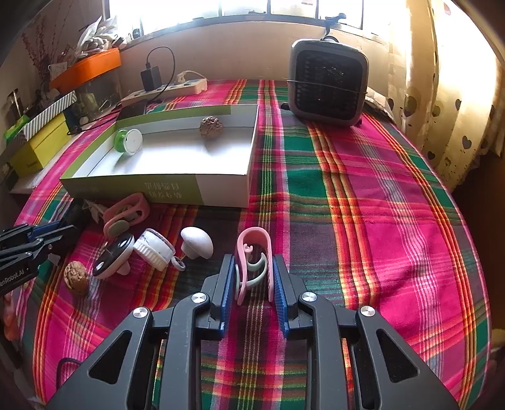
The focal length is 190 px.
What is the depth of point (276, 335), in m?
0.10
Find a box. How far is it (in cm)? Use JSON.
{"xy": [221, 193], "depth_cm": 14.8}
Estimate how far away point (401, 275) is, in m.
0.11
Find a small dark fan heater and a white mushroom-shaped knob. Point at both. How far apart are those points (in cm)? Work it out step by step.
Small dark fan heater: at (327, 84), depth ≈ 21.3 cm
White mushroom-shaped knob: at (197, 243), depth ≈ 11.7 cm
Gap across the image ≈ 24.2 cm
Depth gap = 21.3 - 11.7 = 9.6 cm
Distance = √(gap across the image² + depth gap²) = √(24.2² + 9.6²) = 26.0 cm
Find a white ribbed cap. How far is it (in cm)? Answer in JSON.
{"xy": [154, 249], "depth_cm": 11.2}
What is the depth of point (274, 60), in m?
0.44
